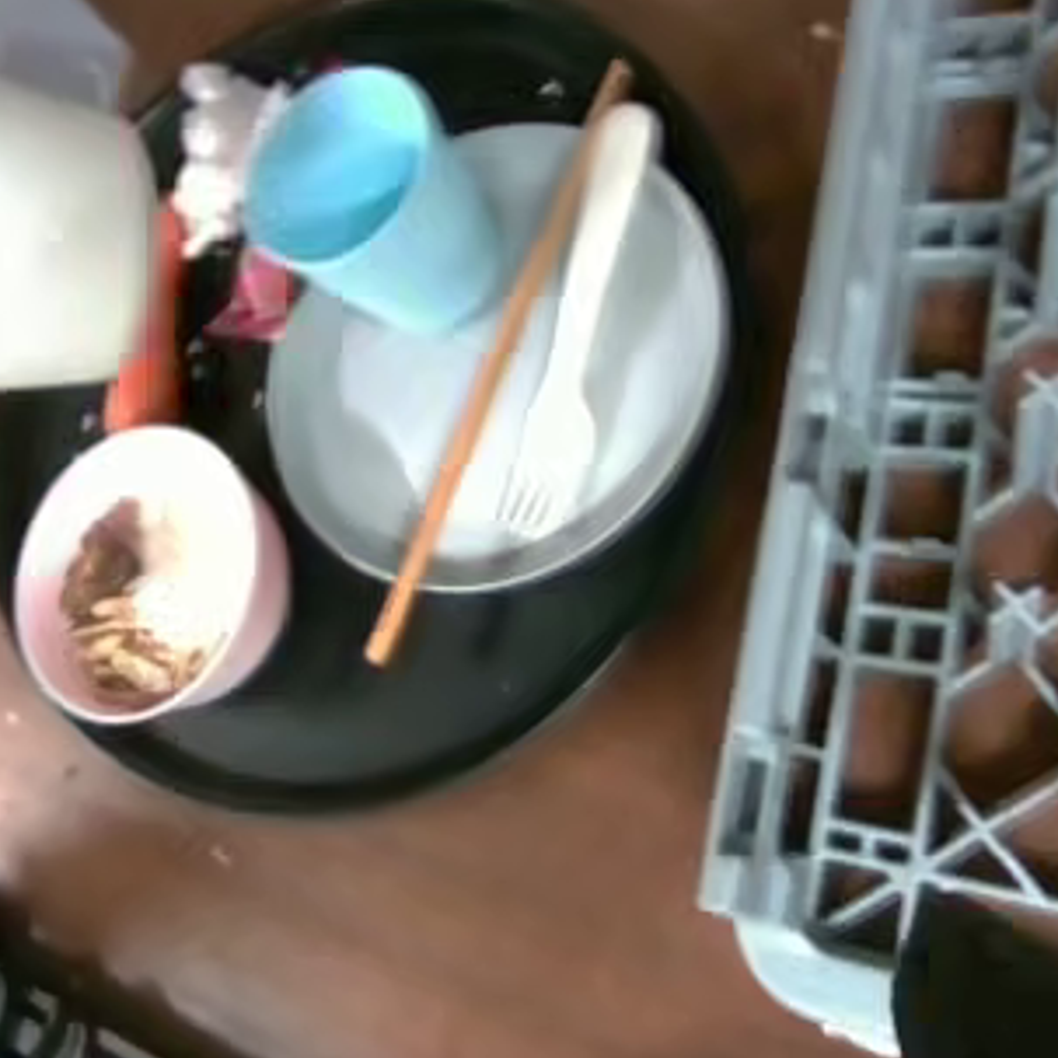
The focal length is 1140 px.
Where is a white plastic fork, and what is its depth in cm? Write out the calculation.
Position in the image: (549, 469)
Endpoints: (531, 539), (643, 110)
Apparent size = √((643 - 531)² + (539 - 110)²) = 443 px
Physical size ≈ 16.4 cm
Distance from the camera = focal length · physical size / apparent size = 1140 · 16.4 / 443 = 42.2 cm
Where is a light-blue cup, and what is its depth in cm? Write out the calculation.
Position in the image: (364, 197)
Endpoints: (272, 125), (503, 270)
Apparent size = √((503 - 272)² + (270 - 125)²) = 273 px
Physical size ≈ 10.3 cm
Distance from the camera = focal length · physical size / apparent size = 1140 · 10.3 / 273 = 43.0 cm
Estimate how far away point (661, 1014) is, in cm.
36.8
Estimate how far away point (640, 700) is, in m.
0.394
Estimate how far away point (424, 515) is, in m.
0.444
